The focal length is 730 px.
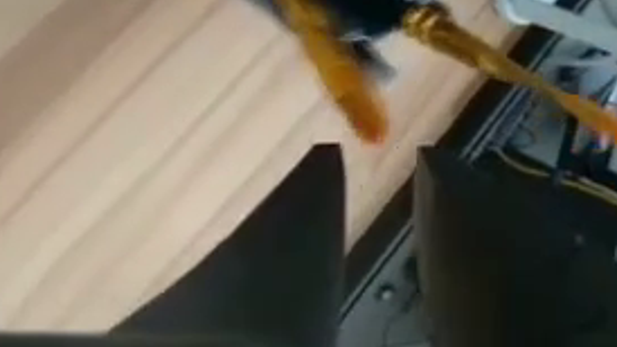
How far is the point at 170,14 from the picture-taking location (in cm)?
28.1

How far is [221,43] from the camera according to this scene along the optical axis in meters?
0.309

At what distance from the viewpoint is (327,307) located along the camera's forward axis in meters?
0.079

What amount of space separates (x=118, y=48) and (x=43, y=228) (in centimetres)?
7.6

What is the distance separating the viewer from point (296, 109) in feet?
1.205

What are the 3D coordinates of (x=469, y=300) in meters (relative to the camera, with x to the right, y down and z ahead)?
(0.018, 0.014, 0.082)

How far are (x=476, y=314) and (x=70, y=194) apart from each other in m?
0.237

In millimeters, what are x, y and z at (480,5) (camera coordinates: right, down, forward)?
(109, -107, 452)

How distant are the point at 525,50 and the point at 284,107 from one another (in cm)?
22.9

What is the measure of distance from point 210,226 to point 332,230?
0.937ft

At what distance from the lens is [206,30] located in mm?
299

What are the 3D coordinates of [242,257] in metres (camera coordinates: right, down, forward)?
(-0.006, 0.008, 0.072)

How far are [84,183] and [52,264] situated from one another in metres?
0.036

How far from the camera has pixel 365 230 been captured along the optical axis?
0.481 m

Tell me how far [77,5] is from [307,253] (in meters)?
0.205

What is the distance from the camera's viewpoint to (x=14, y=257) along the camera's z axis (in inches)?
11.17

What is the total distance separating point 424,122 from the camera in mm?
472

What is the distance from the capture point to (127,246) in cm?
32.6
